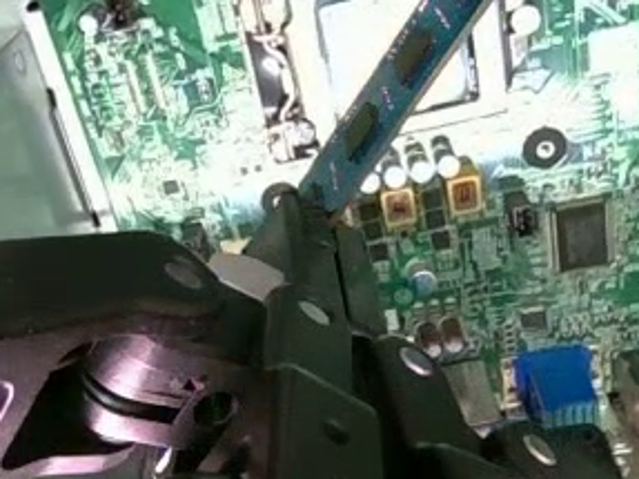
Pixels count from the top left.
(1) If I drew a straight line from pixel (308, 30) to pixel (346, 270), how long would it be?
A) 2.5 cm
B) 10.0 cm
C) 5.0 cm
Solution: B
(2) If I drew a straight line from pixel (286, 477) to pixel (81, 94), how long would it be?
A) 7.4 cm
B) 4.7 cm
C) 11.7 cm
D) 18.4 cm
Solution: D
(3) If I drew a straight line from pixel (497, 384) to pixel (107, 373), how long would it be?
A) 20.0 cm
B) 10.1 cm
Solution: A
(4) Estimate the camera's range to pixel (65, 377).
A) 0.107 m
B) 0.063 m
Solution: A
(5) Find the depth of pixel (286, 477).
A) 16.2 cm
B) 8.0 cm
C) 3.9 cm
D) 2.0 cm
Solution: B
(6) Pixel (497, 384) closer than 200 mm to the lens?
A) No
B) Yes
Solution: A
